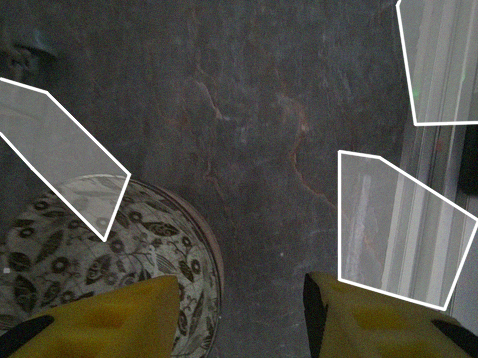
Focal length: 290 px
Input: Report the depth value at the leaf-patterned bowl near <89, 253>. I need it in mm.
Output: 183mm
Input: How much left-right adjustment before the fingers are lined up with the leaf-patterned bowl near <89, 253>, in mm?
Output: Left: 93mm
